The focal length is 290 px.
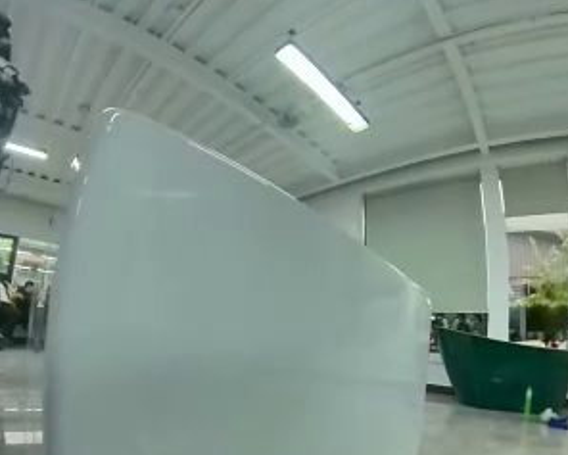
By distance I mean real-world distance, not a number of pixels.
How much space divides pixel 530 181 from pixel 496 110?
84.8 cm

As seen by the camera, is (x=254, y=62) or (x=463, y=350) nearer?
(x=463, y=350)

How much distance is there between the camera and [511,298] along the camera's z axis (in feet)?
8.472

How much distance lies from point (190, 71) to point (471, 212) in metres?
3.209

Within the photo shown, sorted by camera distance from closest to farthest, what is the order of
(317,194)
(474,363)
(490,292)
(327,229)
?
(327,229) < (474,363) < (490,292) < (317,194)

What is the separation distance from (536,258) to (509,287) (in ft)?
1.469

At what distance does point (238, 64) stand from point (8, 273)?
4.467m

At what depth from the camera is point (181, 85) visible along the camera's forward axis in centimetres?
296.5

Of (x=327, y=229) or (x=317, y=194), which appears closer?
(x=327, y=229)

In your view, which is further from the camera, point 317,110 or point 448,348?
point 317,110

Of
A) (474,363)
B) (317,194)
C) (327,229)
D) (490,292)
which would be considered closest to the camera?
(327,229)

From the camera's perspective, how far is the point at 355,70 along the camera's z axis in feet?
8.798

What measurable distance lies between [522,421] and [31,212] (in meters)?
6.564

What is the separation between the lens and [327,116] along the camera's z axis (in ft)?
10.766

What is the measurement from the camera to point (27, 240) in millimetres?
3862

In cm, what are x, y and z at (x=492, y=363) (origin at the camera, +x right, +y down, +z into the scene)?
(163.6, 93.8, 178.6)

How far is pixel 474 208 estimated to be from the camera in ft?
10.193

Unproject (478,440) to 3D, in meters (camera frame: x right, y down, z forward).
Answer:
(1.013, 0.986, 1.023)

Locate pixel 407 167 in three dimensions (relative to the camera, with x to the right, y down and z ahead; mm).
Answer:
(1532, -798, 3640)

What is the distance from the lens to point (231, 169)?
25.2 centimetres

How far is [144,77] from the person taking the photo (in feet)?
9.330

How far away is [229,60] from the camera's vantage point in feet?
8.815

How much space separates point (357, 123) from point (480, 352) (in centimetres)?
230.2
